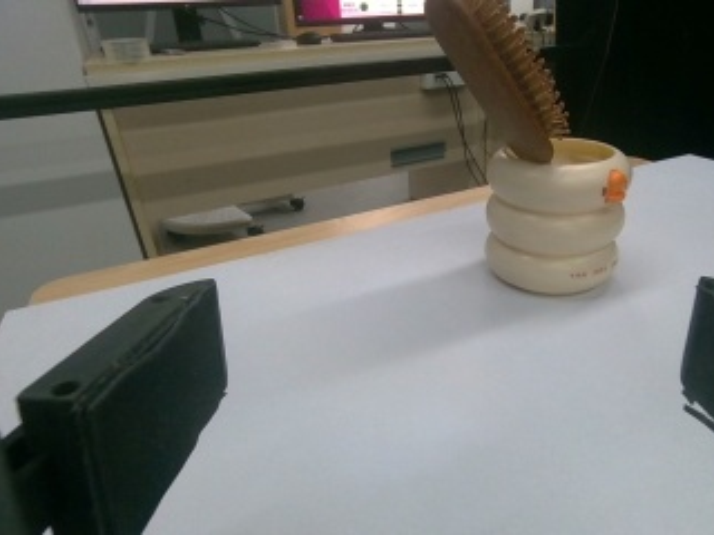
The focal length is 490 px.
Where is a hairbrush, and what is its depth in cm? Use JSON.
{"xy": [480, 36], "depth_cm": 27.4}
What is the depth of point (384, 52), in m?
1.457
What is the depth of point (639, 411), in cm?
25.6
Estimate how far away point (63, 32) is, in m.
1.095
